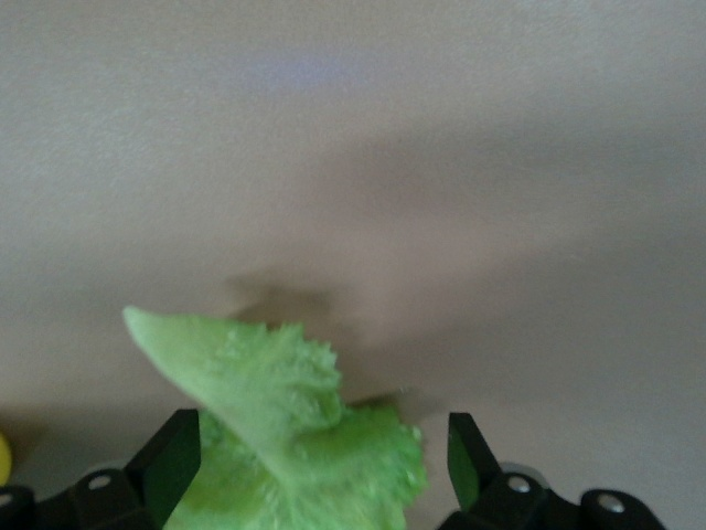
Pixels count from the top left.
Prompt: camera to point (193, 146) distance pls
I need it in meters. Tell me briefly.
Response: Depth: 0.154 metres.

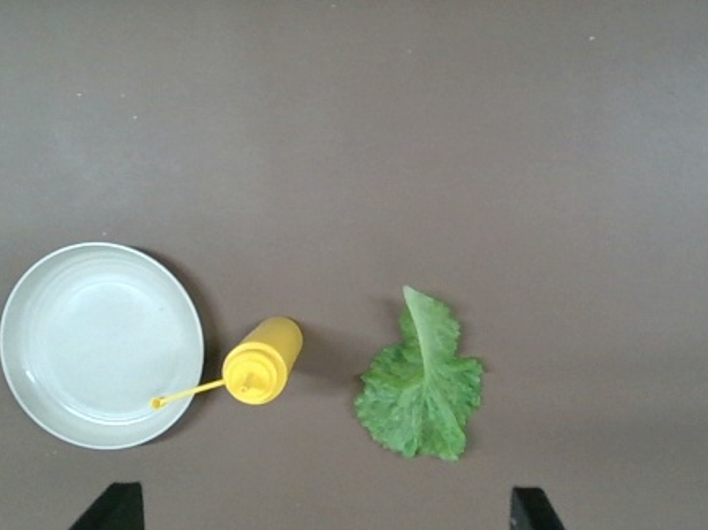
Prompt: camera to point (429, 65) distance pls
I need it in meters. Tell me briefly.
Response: Depth: 0.576 metres.

